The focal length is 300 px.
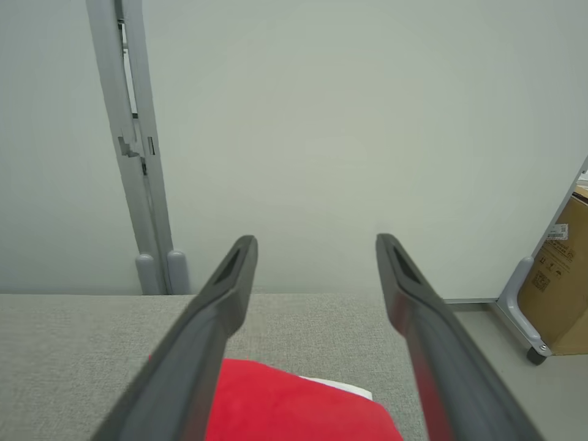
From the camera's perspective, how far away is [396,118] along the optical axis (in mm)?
486

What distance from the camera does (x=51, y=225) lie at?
22.50 inches

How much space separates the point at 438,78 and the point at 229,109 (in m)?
0.334

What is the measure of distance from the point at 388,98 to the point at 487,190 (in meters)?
0.259

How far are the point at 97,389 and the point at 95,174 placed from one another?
1.264 feet

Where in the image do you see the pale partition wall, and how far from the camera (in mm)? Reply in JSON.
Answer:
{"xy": [343, 122], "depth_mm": 499}

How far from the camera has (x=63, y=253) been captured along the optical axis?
0.605 meters

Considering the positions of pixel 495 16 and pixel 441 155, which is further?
pixel 441 155

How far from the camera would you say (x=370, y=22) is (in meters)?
0.426

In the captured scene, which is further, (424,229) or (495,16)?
(424,229)

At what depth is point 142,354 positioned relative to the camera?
30.9cm

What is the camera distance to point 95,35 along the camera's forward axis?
0.427m

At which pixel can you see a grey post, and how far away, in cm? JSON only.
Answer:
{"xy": [128, 141], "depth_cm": 51.0}

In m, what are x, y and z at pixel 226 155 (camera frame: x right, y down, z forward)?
(-0.118, -0.115, 0.536)

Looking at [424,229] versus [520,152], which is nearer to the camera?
[520,152]

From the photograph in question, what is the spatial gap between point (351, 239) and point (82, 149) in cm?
50.7

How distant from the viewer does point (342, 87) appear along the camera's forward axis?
473mm

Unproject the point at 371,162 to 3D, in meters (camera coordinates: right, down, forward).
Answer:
(0.138, -0.102, 0.528)

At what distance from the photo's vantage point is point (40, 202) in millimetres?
546
